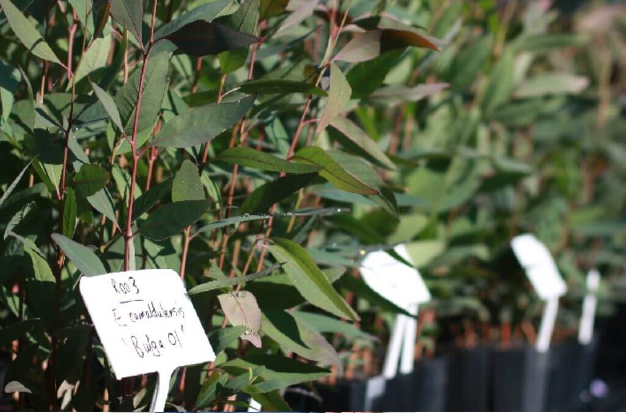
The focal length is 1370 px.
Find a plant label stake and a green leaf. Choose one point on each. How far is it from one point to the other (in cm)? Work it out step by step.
Plant label stake: pixel (400, 295), depth ≈ 109.2 cm
Green leaf: pixel (274, 371), depth ≈ 85.3 cm
Offset across the image ≈ 10.0 cm
Depth offset = 109.2 − 85.3 = 23.9 cm
Total distance = √(offset across the image² + depth offset²) = √(10.0² + 23.9²) = 25.9 cm
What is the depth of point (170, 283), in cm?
76.7
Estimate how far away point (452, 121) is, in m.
1.376
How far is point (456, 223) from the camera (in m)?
1.398
